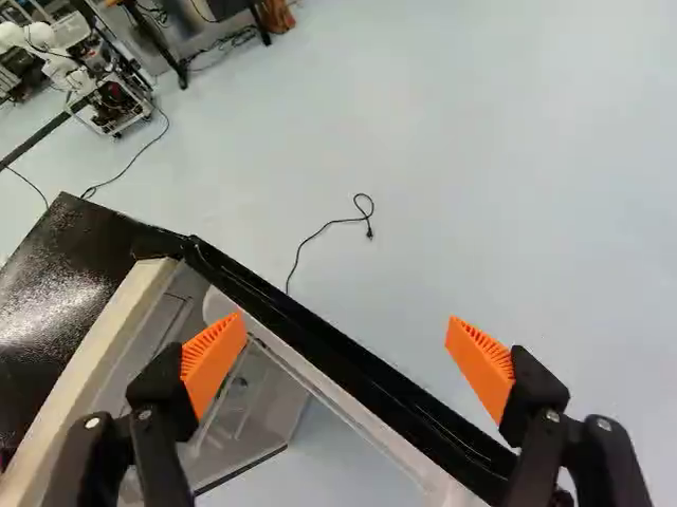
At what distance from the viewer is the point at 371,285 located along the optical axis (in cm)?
112.7

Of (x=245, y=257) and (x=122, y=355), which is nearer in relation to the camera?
(x=122, y=355)

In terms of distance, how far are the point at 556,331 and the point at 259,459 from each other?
1.09 metres

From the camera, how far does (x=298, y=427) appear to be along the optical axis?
911 mm

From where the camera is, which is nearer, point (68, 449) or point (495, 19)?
point (68, 449)

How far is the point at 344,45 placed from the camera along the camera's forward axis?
2.00 metres

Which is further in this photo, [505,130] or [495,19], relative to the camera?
[495,19]

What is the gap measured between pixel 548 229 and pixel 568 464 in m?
1.22

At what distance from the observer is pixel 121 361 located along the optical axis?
1.078 feet

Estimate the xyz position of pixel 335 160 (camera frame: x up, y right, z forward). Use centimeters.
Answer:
(62.4, -8.1, 149.0)

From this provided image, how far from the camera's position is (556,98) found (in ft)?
4.32

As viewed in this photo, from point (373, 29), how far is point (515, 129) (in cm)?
155.7

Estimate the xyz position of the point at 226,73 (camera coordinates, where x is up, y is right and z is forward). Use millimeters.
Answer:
(1763, -1123, 2276)

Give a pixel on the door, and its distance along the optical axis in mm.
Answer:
[349, 364], 244 mm

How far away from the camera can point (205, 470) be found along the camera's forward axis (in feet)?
1.93

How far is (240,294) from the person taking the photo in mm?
303

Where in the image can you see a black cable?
[330,222]

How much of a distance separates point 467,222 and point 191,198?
65.82 inches

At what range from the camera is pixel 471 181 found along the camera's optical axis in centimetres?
122.0
